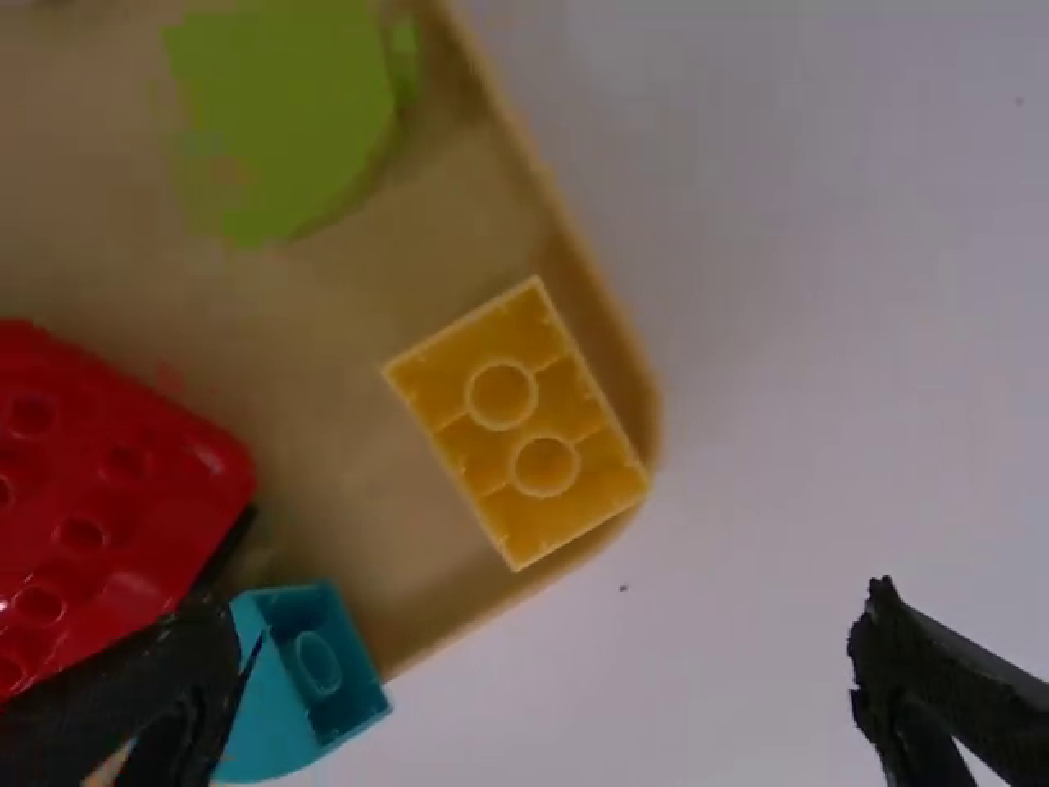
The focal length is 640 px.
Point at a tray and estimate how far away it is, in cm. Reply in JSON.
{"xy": [535, 181], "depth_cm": 12.7}
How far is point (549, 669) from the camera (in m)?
0.164
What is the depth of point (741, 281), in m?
0.144
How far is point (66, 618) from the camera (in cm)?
10.9
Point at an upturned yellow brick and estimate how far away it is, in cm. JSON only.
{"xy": [520, 432], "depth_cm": 12.3}
